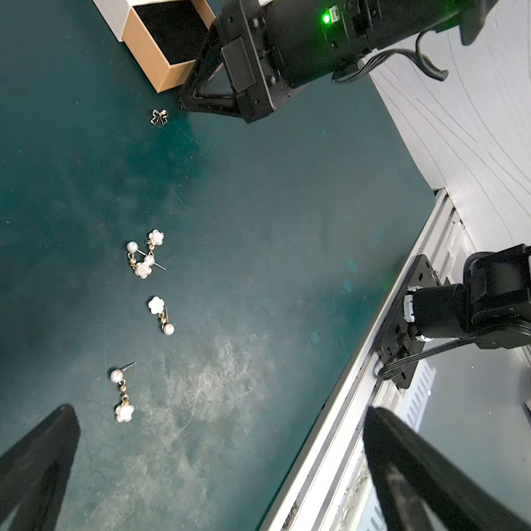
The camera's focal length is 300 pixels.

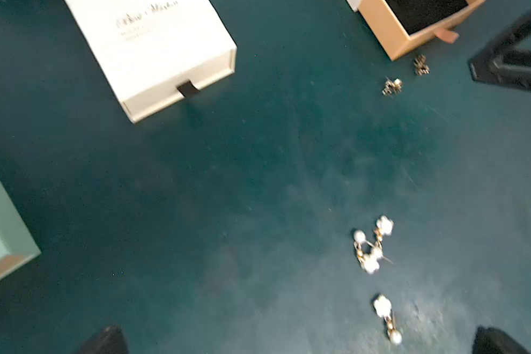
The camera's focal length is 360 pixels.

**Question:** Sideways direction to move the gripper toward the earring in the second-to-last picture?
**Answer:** Left

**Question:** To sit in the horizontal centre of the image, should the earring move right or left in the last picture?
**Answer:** Left

